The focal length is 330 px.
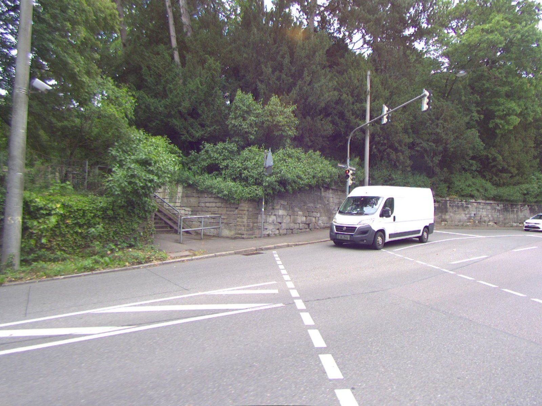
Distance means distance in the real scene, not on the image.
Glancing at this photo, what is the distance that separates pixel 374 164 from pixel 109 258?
19.3 metres

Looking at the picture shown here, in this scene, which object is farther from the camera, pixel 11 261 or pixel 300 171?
pixel 300 171

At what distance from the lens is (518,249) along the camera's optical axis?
495 inches

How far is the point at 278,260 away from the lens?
372 inches

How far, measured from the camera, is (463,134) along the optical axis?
2547 centimetres

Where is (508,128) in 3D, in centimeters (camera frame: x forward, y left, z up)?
(3086, -2230, 677)

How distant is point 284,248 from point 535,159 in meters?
33.6

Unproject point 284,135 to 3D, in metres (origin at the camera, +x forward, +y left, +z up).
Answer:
(16.47, -0.67, 3.18)

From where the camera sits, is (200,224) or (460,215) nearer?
(200,224)

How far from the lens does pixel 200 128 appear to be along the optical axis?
1742 cm

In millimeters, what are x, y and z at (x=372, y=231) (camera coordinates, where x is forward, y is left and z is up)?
(12527, -3834, -1034)

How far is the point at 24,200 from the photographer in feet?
29.6

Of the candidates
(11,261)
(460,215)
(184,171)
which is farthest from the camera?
(460,215)

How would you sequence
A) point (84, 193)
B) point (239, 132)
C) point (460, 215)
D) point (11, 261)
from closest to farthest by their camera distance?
point (11, 261) < point (84, 193) < point (239, 132) < point (460, 215)

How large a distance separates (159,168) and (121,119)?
206cm

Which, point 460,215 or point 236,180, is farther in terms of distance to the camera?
point 460,215

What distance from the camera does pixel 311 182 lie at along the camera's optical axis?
54.6 ft

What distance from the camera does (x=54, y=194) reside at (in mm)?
9646

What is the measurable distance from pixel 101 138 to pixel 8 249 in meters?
5.65

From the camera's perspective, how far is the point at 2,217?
27.1 ft

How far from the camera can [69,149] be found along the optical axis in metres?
11.3

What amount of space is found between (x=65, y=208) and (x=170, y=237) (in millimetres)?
3891

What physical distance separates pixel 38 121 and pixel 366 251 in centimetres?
1262
